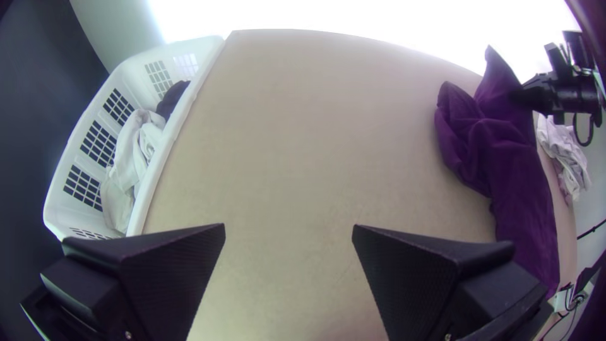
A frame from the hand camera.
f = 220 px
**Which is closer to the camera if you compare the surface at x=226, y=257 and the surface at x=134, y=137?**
surface at x=226, y=257

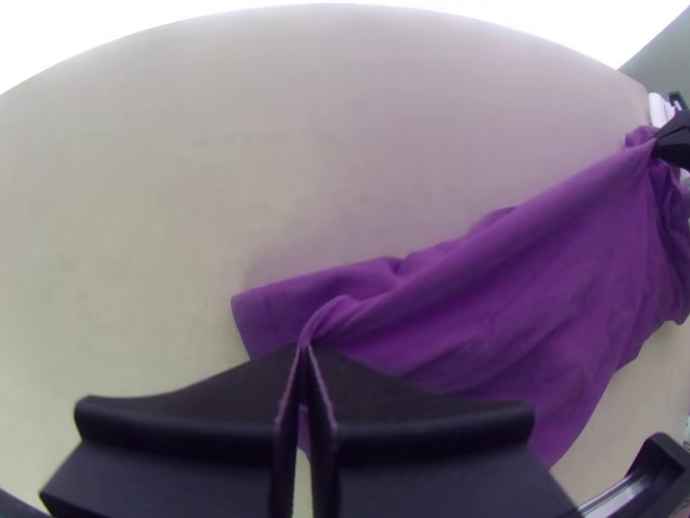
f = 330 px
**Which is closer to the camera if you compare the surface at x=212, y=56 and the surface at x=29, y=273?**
surface at x=29, y=273

